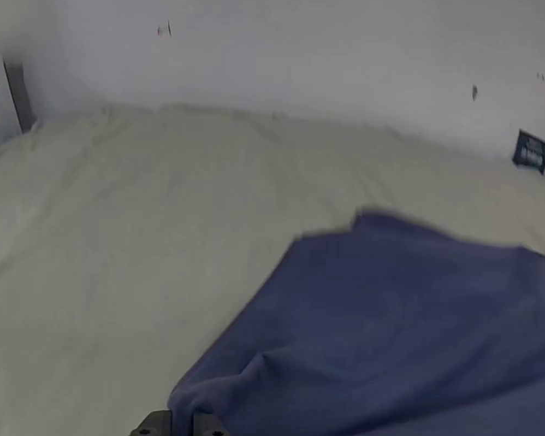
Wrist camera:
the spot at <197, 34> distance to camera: 85.8 centimetres.
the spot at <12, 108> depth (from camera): 84.0 centimetres.
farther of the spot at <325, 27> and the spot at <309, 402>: The spot at <325, 27>.
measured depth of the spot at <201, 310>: 24.2 centimetres.
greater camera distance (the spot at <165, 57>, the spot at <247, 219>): The spot at <165, 57>.
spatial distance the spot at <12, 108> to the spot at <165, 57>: 60.8 centimetres.
